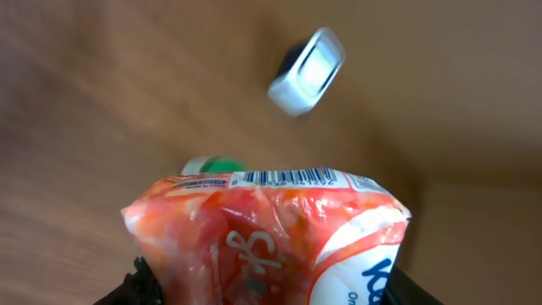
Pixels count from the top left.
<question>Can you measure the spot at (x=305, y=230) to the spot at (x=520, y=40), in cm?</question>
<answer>About 60.3 centimeters, straight-line.</answer>
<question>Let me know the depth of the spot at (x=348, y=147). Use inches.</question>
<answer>Estimated at 27.2 inches.</answer>
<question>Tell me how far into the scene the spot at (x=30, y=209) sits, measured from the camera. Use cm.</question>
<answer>Looks like 29.9 centimeters.</answer>
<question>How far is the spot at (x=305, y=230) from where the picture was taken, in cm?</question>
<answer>Maybe 6.5 centimeters.</answer>
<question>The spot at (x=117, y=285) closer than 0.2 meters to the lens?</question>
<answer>No</answer>
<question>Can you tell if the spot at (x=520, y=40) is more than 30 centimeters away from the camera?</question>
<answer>Yes</answer>
